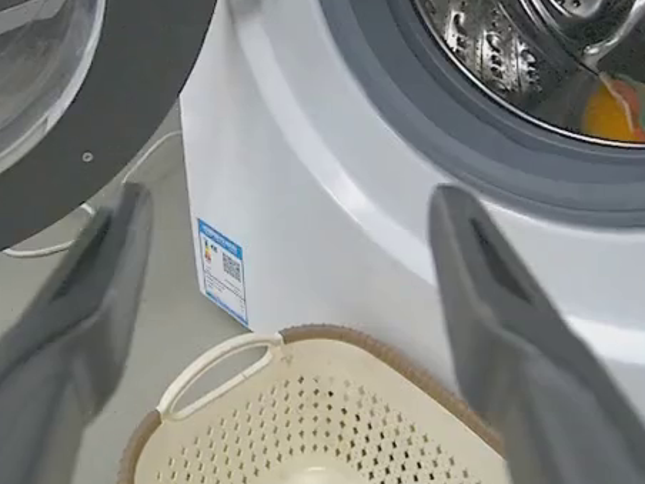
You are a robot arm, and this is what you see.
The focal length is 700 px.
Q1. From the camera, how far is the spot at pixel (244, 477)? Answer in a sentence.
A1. I'd estimate 24.5 inches.

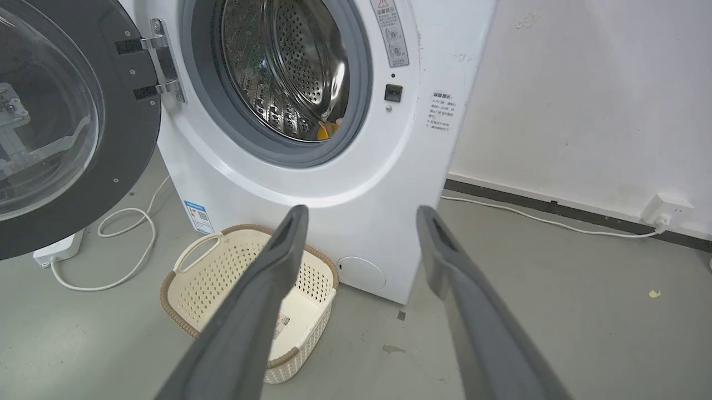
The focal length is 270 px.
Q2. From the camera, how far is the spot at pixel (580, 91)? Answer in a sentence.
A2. I'd estimate 27.4 inches.

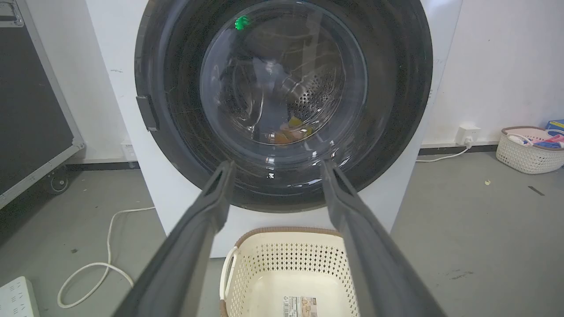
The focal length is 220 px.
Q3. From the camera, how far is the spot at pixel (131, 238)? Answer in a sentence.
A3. I'd estimate 27.8 inches.

